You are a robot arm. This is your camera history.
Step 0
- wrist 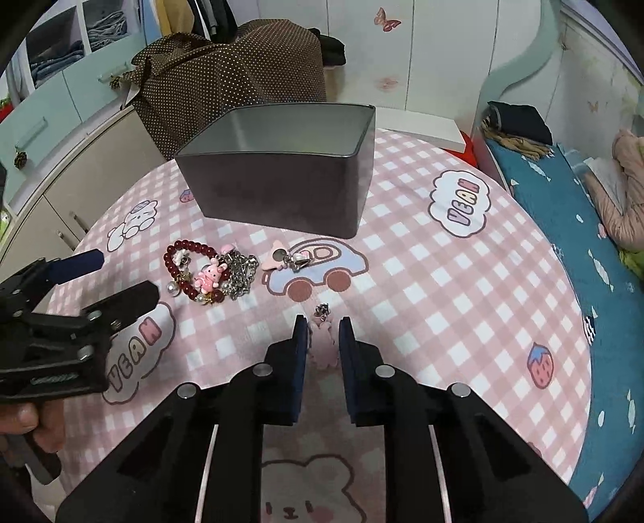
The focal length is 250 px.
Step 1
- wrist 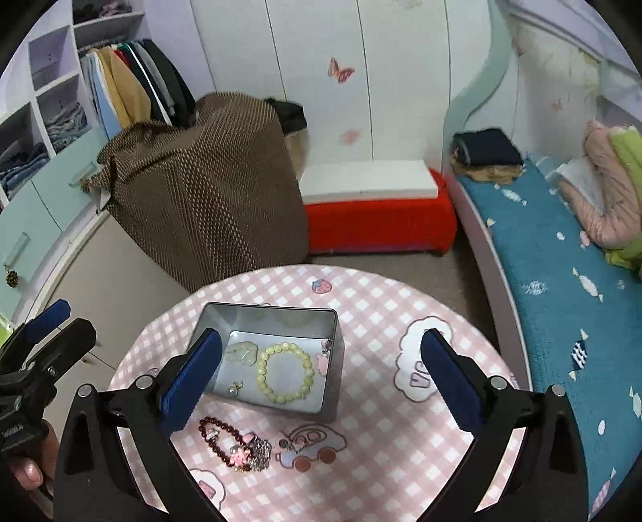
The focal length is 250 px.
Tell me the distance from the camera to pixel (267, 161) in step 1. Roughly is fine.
About 30 in

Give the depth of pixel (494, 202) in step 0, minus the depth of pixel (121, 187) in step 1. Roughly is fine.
-15 in

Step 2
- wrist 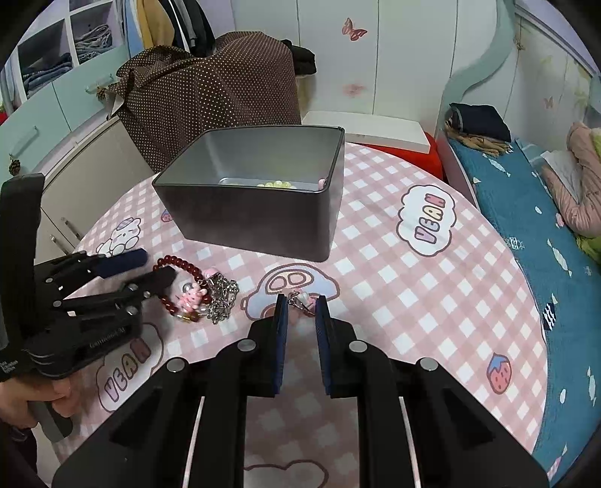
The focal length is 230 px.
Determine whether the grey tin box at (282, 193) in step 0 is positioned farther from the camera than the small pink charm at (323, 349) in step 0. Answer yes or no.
Yes

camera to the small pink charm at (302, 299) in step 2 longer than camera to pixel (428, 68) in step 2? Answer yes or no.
No

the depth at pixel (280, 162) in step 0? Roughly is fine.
About 5 in

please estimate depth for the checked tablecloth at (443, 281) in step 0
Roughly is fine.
About 6 in

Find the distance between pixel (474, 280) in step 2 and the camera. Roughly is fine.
About 6 in

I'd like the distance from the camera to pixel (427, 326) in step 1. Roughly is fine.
About 10 in

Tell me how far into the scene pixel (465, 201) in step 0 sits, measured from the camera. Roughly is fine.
About 8 in

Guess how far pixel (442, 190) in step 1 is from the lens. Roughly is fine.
About 40 in

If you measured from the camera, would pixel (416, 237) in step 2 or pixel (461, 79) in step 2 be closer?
Pixel (416, 237) in step 2

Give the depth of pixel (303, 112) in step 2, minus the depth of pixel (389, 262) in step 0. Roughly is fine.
38 in

